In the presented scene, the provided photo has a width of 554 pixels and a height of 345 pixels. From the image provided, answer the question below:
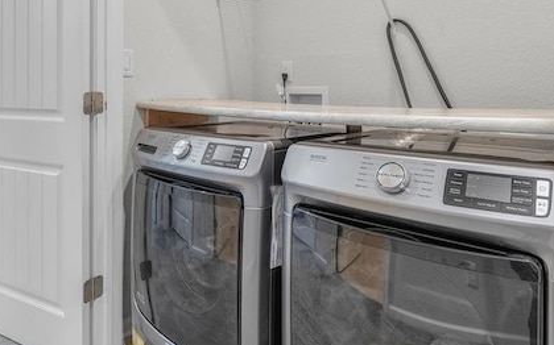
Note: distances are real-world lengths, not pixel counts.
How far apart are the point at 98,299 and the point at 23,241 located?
1.39ft

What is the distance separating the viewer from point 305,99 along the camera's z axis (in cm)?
229

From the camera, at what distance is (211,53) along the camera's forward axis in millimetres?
2245

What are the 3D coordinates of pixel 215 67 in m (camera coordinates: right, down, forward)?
(-0.32, -0.54, 2.28)

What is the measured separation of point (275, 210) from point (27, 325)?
1301mm

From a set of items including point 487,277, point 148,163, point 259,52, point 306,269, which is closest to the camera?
point 487,277

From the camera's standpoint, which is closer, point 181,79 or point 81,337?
point 81,337

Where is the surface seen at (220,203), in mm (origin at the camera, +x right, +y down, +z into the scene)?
(-174, 94, 1366)

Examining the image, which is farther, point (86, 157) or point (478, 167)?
point (86, 157)

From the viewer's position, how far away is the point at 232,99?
2.42 metres

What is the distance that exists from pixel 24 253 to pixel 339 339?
4.58 feet

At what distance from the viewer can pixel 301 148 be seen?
1192 millimetres

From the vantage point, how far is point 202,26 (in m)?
2.17

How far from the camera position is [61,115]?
1662 mm

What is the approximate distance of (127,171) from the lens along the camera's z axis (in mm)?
1829

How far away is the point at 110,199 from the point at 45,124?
1.29ft

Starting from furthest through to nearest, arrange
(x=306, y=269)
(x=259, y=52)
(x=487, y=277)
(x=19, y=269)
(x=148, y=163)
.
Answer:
(x=259, y=52)
(x=19, y=269)
(x=148, y=163)
(x=306, y=269)
(x=487, y=277)

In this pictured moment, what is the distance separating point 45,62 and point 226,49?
3.09ft

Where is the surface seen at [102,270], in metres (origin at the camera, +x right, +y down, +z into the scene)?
(-0.70, 0.39, 1.75)

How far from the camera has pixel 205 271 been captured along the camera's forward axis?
4.70ft

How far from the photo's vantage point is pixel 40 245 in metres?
1.77

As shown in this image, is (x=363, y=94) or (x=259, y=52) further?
(x=259, y=52)

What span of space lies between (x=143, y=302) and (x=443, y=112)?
1222 mm
